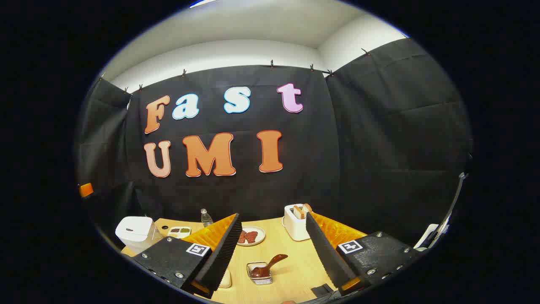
[request] In this picture, how far from the camera is the surface at <206, 72>?
[reply] about 32.6 inches
[request] Taking 10 inches as the threshold, is the white toaster beyond it from the camera?
[reply] yep
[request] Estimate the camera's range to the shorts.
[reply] I can't see the shorts here.
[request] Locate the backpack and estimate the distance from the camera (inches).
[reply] I can't tell, because I don't see any backpack.
